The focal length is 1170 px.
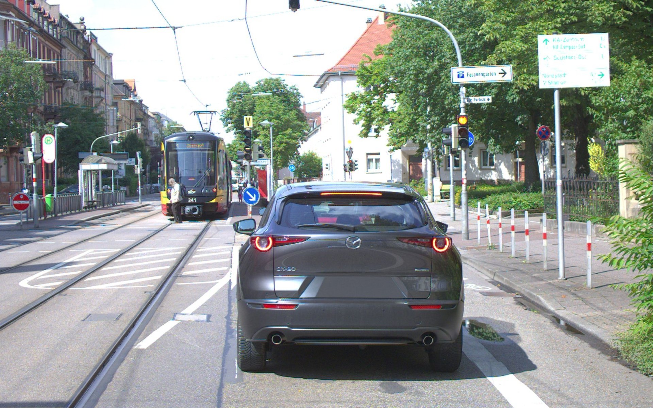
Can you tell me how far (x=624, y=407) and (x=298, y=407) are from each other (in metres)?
2.27

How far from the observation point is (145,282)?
57.5 ft

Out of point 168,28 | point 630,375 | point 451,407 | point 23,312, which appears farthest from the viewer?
point 168,28

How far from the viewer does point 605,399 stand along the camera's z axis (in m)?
8.48

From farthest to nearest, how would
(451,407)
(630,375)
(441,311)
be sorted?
(630,375) > (441,311) > (451,407)

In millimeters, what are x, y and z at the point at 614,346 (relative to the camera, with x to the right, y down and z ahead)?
(2735, 1375, 10975)

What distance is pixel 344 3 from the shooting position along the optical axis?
93.3 ft

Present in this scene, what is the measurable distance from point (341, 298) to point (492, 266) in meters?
11.9

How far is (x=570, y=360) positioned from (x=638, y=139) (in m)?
14.7

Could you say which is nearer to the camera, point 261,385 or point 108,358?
point 261,385

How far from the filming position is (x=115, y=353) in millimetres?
10335

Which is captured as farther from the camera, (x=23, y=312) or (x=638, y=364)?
(x=23, y=312)

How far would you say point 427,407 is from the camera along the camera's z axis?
8072mm

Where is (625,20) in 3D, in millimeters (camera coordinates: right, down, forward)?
(8668, -5122, 33478)

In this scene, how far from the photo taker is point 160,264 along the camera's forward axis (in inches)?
835

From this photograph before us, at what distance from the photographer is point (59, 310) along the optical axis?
1387cm

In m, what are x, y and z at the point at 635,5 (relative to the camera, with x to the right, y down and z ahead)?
(9.86, -6.11, 36.96)

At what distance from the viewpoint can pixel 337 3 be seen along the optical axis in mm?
28406

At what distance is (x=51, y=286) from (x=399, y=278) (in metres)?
9.82

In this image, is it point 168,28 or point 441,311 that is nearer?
point 441,311

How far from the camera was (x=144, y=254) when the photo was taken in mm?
24751

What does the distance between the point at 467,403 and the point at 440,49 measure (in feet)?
140

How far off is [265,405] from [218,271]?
1153cm
